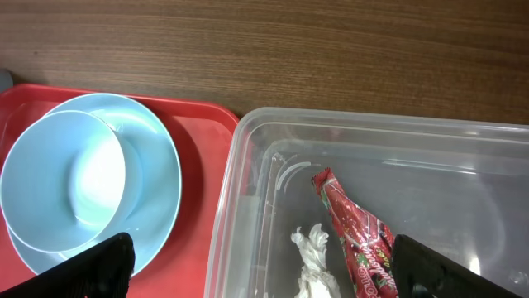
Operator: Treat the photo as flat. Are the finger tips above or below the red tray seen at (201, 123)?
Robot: below
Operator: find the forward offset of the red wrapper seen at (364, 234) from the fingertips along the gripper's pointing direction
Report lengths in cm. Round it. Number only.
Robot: 9
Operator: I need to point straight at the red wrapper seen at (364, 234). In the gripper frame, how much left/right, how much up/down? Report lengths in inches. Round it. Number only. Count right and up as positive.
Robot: [+3, -3]
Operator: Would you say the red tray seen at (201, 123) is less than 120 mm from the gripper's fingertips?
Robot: no
